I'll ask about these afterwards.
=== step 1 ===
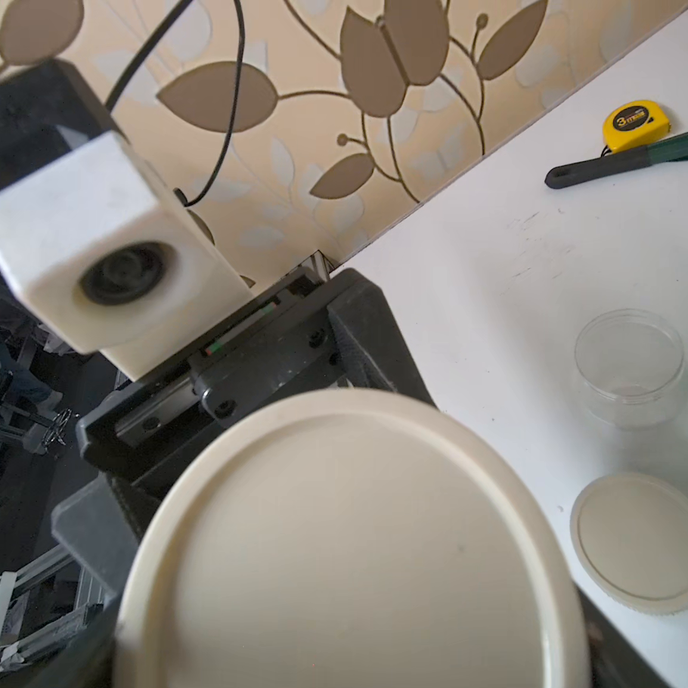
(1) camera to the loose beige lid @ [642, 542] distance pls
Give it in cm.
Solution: 26.3
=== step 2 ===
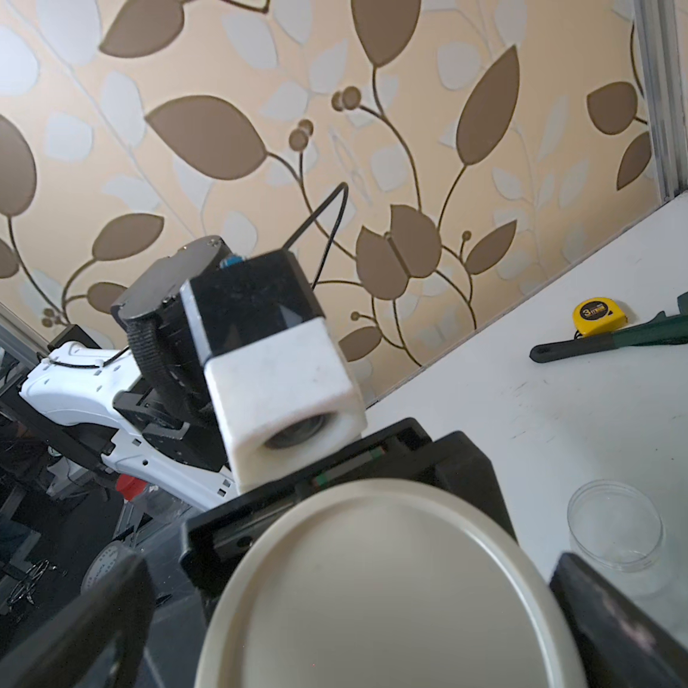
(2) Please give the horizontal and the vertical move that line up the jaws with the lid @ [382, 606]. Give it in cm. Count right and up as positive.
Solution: (0.8, -0.1)
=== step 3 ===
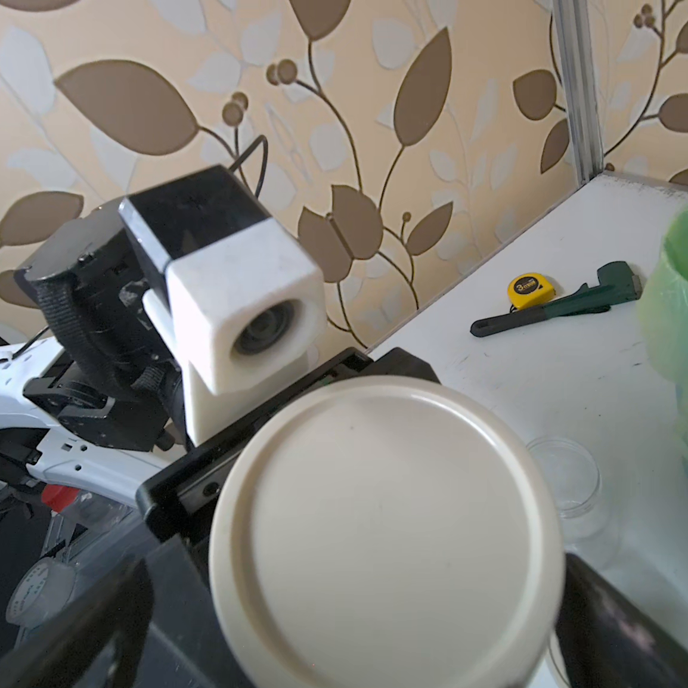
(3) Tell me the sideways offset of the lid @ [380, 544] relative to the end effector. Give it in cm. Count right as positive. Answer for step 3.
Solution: 0.8
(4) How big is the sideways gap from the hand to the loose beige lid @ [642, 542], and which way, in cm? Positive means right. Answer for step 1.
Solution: 19.4
